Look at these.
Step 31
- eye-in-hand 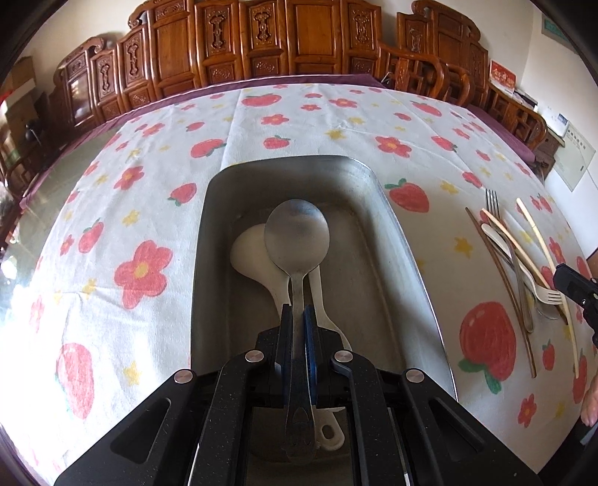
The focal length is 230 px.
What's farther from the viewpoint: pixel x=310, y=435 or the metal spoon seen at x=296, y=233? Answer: metal spoon seen at x=296, y=233
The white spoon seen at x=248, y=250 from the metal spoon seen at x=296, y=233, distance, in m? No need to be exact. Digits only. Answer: 0.04
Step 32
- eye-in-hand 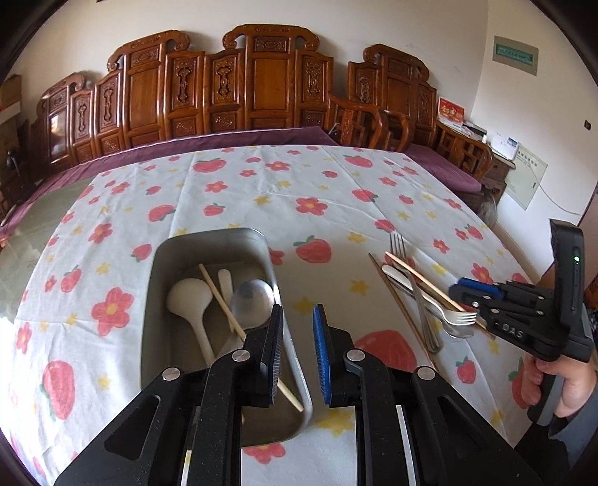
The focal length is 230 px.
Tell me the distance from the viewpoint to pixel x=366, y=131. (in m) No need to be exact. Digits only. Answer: 0.81
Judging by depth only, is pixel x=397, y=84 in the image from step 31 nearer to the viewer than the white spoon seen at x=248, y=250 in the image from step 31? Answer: no
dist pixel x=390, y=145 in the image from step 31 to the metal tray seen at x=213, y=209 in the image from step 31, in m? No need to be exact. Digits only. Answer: 0.26
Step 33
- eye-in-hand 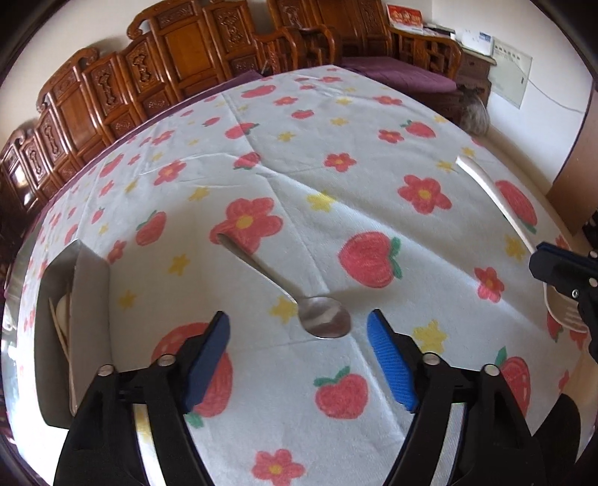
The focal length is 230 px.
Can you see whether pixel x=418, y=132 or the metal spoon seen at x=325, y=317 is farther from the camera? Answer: pixel x=418, y=132
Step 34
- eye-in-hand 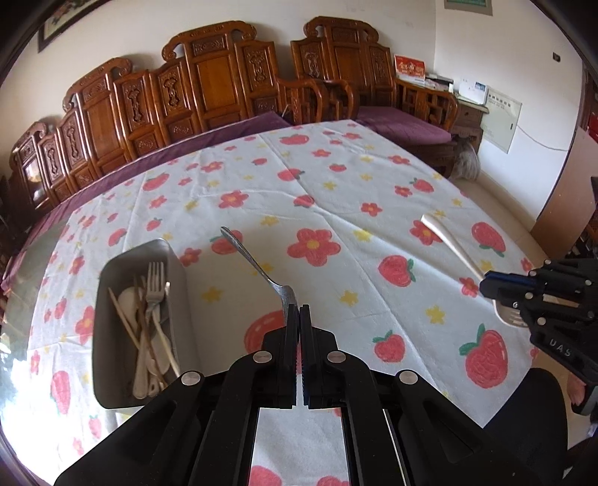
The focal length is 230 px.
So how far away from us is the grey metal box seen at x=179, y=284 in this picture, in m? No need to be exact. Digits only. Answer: 0.25
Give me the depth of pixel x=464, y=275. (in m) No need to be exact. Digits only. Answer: 0.27
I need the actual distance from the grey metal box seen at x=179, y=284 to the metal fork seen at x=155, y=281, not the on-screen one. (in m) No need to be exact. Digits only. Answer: 0.05
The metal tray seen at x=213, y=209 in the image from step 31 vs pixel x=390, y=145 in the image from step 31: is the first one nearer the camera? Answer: yes
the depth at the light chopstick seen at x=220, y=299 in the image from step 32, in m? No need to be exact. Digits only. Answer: 0.23
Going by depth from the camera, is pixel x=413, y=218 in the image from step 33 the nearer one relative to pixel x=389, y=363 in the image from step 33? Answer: no
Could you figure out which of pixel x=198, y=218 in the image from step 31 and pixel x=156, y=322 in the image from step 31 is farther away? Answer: pixel x=198, y=218 in the image from step 31
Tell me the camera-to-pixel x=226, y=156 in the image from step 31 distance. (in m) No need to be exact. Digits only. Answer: 0.26
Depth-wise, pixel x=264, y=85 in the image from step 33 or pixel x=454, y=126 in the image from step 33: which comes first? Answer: pixel x=454, y=126 in the image from step 33
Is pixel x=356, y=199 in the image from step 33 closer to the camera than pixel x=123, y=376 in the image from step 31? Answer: no
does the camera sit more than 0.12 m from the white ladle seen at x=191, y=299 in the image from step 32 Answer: yes
